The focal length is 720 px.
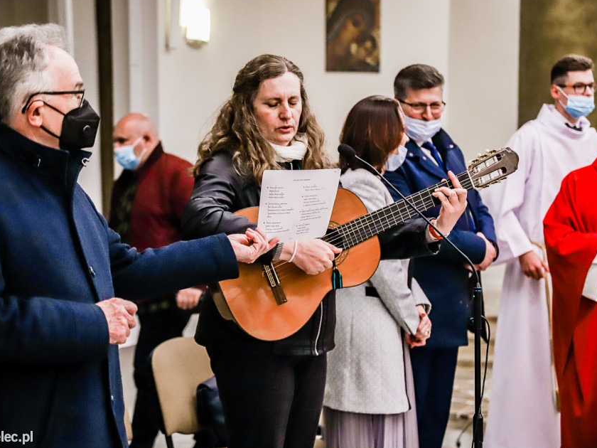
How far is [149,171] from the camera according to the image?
4.18 m

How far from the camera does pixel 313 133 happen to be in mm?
2616

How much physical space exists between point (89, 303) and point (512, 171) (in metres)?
1.57

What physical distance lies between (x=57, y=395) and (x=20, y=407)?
0.26ft

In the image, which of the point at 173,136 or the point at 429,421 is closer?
the point at 429,421

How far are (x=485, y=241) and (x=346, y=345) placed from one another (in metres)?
0.92

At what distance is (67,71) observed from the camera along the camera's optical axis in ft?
5.48

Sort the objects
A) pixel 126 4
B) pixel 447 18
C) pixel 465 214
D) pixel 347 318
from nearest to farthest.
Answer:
pixel 347 318
pixel 465 214
pixel 126 4
pixel 447 18

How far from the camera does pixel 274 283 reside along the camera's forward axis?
92.4 inches

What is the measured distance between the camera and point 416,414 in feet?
10.1

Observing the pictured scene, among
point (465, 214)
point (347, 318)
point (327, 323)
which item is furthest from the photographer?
point (465, 214)

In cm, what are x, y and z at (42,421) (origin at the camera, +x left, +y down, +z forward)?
(56, 43, 155)

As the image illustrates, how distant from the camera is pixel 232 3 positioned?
19.9 feet

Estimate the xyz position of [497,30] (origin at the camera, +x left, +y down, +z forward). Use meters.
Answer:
(-1.97, -1.92, 7.19)

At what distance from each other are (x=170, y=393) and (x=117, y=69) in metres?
3.16

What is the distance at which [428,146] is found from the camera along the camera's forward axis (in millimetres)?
3374

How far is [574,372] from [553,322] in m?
0.27

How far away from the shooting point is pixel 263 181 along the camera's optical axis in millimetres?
2216

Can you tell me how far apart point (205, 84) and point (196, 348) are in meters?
3.24

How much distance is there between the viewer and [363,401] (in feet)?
9.08

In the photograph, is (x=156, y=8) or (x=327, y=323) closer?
(x=327, y=323)

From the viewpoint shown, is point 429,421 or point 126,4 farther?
point 126,4

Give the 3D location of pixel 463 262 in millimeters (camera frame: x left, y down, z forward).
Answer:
(-736, 173, 3244)
